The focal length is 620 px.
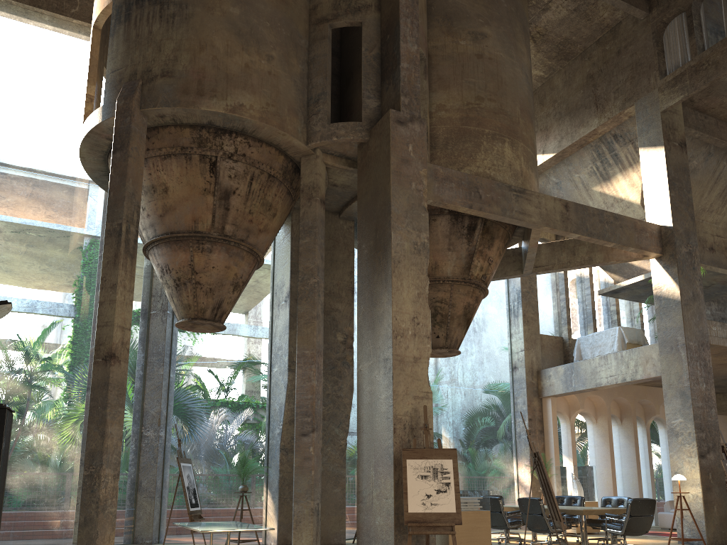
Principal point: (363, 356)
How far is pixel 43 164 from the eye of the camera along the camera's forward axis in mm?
24818

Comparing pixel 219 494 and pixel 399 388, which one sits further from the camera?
pixel 219 494

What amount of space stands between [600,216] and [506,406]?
155 feet

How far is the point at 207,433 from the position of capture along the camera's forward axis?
1651 inches

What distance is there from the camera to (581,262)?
43.9ft

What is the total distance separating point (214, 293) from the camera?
10.00 meters

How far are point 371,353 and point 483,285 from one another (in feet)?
13.4

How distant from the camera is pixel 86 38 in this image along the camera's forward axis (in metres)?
39.8

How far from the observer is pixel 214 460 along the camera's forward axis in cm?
4338

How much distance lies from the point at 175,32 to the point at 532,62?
10.0m

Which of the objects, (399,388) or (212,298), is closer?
(399,388)

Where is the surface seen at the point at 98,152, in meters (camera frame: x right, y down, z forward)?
(-4.28, -3.29, 10.06)

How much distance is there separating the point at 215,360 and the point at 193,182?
144ft

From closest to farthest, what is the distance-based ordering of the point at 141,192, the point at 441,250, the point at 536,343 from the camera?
1. the point at 141,192
2. the point at 441,250
3. the point at 536,343

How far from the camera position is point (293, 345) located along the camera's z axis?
11567 mm

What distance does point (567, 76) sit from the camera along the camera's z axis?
1576cm

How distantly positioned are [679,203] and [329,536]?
31.9ft

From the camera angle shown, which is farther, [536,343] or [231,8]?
[536,343]

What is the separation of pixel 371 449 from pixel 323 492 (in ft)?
11.0

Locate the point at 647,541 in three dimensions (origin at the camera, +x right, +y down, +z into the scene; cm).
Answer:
(568, 368, 1246)

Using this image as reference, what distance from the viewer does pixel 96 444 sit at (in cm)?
787

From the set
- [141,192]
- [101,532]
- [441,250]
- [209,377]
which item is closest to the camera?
[101,532]

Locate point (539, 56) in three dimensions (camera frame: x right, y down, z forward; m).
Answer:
(4.39, -7.48, 15.54)
